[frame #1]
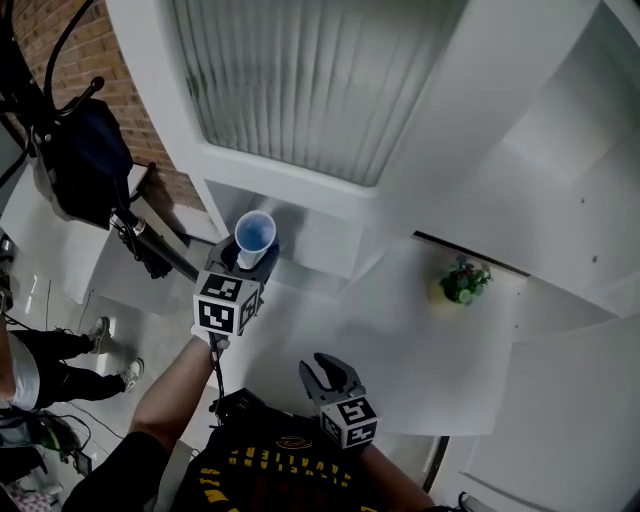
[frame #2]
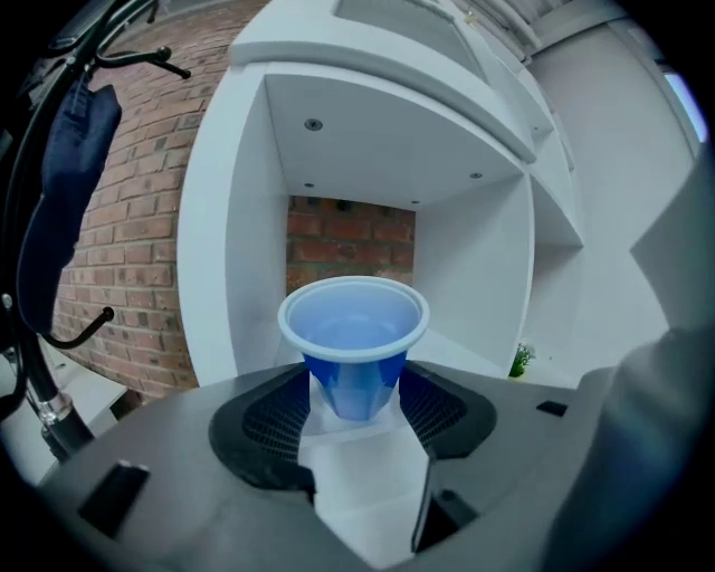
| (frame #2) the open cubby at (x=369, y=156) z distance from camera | 15.4 cm |
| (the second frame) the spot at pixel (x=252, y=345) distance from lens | 10.0 cm |
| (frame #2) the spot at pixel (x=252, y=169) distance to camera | 8.2 cm |
